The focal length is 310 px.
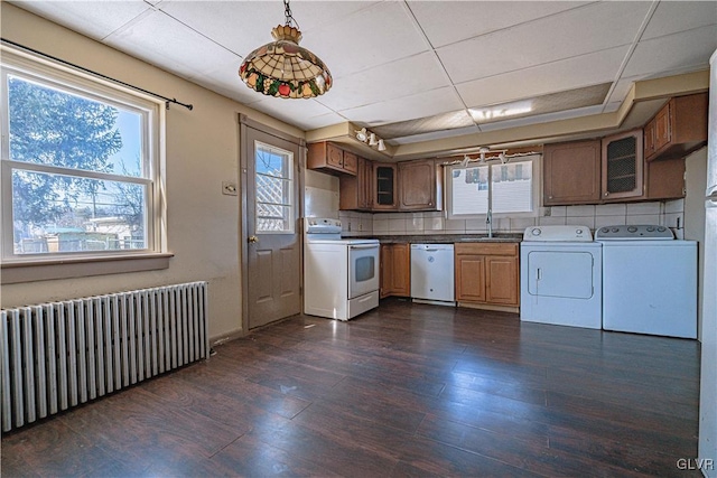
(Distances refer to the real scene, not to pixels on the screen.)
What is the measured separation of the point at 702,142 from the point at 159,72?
4.31m

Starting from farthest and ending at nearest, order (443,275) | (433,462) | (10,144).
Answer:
(443,275)
(10,144)
(433,462)

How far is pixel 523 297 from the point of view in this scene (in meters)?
3.50

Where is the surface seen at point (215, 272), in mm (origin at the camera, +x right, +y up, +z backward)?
(-1262, -297, -2762)

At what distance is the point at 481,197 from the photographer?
14.9 ft

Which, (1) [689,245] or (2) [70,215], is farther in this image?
(1) [689,245]

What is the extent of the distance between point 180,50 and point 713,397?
10.8 feet

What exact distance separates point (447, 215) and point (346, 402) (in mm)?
3538

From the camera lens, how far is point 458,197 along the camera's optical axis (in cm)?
469

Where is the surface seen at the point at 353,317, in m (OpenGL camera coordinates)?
(-0.06, -0.89, -3.55)

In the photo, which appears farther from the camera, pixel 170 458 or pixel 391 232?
pixel 391 232

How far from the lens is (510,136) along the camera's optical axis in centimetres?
377

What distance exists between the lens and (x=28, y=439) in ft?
4.89

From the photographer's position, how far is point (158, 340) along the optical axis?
216 centimetres

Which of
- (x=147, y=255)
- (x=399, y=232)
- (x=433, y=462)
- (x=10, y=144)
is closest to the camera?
(x=433, y=462)

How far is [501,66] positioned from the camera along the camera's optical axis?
2.33 metres

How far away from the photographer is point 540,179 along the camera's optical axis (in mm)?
4156

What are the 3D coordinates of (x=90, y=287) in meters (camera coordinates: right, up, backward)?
(-1.69, -0.30, -1.97)

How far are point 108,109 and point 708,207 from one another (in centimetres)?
334

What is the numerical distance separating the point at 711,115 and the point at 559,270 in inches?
94.2

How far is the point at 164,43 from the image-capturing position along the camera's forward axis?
2.04 meters

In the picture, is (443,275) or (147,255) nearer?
(147,255)

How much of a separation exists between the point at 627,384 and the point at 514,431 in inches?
41.2
